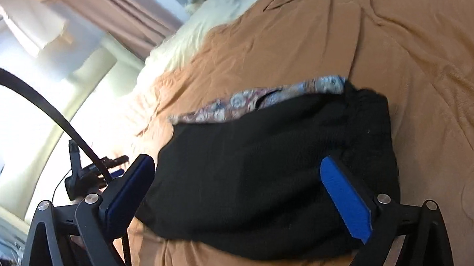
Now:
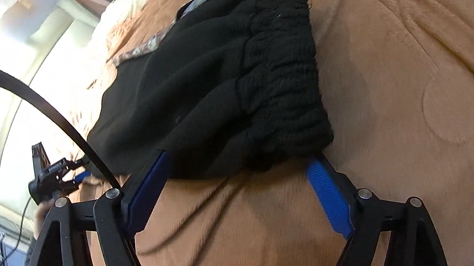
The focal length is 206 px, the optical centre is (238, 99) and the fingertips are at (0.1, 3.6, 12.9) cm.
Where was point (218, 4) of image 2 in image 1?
[305, 103]
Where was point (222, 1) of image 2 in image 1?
[309, 100]
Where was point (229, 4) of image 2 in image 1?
[315, 105]
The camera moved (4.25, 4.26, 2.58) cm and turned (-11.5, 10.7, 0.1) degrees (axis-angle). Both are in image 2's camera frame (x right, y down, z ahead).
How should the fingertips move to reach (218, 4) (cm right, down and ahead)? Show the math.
In image 1: (305, 103)
Lens distortion: too large to triangulate
Depth by eye: about 14.0 cm
Right of the camera: about -1.4 cm
Down from the camera: about -7.0 cm
Offset = (right, down, depth) - fingertips = (-1.4, -7.0, 14.0) - (0.1, 3.6, 12.9) = (-1.5, -10.6, 1.1) cm
Between the fingers? no
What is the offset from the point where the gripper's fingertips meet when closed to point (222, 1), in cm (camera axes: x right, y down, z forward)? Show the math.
In image 1: (309, 100)
Lens distortion: too large to triangulate
Depth by eye: about 13.9 cm
Right of the camera: about -1.1 cm
Down from the camera: about -7.3 cm
Offset = (right, down, depth) - fingertips = (-1.1, -7.3, 13.9) - (0.1, 3.6, 12.9) = (-1.2, -10.9, 1.0) cm
Between the fingers? no
